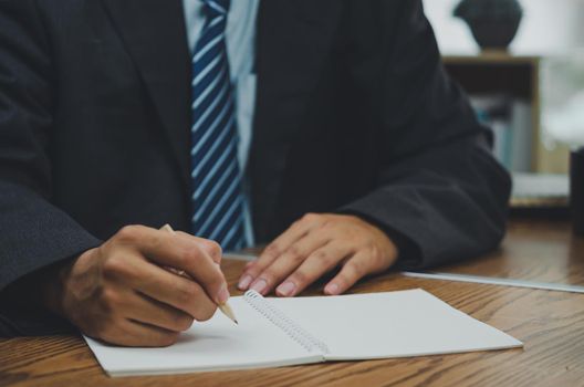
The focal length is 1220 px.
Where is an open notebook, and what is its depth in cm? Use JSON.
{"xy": [311, 335], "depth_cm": 86.4}
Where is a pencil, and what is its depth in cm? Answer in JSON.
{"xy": [183, 273], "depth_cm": 85.3}
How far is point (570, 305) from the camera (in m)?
0.991
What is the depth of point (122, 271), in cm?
85.1
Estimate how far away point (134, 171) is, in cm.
126.1
